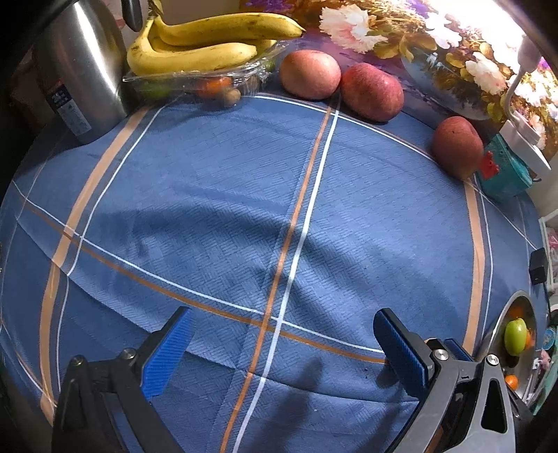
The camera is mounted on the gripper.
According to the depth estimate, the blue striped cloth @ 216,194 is 0.163 meters from the camera.
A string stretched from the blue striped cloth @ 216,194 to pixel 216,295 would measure 0.078 meters.
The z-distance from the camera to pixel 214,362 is 0.129 meters.
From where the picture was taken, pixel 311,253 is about 0.158 meters away.
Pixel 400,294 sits 0.154 meters from the camera.
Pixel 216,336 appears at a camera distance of 0.135 meters.
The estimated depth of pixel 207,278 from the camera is 0.146 meters.
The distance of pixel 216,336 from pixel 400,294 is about 0.147 meters.
